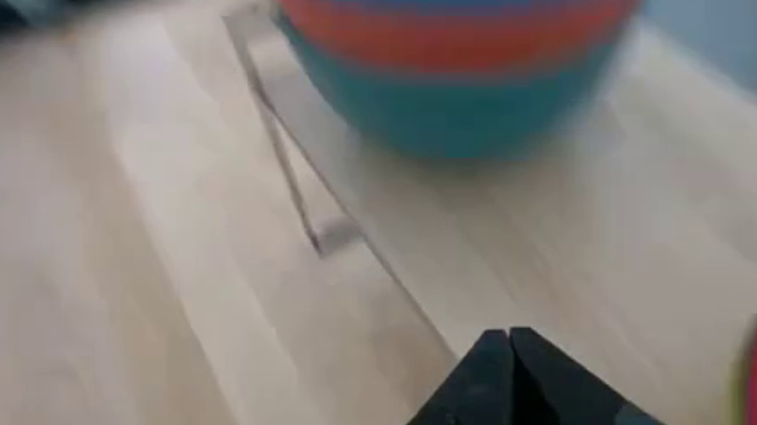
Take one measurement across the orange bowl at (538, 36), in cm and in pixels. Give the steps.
Actual size ≈ 11.7 cm
Edges: (283, 10), (620, 26)
Apparent size = √((620 - 283)² + (26 - 10)²) = 337 px
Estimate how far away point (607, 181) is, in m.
0.238
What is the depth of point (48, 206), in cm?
43.7
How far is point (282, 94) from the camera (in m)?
0.276
